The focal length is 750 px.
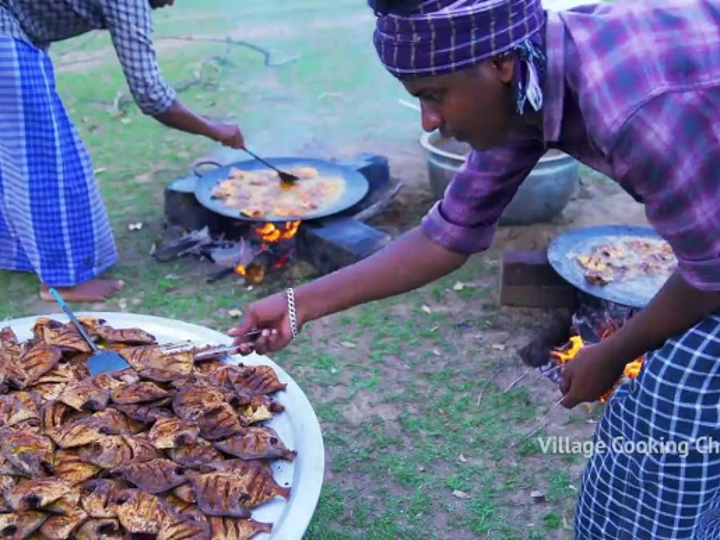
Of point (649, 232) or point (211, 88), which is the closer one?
point (649, 232)

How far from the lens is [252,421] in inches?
95.1

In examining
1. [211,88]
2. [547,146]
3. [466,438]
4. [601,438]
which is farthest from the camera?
[211,88]

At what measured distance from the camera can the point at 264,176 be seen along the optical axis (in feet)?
17.8

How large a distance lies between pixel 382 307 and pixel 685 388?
8.93ft

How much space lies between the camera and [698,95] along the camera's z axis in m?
1.52

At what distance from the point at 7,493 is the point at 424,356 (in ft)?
8.24

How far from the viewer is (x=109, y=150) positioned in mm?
7263

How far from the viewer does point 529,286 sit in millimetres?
4355

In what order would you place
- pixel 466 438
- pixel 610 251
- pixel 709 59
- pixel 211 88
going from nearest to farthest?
pixel 709 59, pixel 466 438, pixel 610 251, pixel 211 88

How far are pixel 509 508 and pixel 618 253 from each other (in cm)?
167

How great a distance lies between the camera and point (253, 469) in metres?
2.19

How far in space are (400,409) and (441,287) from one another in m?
1.19

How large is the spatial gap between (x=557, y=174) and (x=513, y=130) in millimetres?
3404

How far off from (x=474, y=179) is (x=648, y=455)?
929mm

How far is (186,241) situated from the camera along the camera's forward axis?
5247 millimetres

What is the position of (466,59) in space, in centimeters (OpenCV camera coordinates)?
(22, -44, 157)

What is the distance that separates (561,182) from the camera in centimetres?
509

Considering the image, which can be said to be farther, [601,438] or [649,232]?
[649,232]

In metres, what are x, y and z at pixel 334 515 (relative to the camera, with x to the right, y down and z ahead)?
(-0.11, 1.04, 3.15)

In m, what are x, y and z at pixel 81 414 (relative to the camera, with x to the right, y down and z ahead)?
(-0.88, 0.46, 2.33)

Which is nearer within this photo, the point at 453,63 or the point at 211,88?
the point at 453,63

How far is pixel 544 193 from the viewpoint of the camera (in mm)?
5097
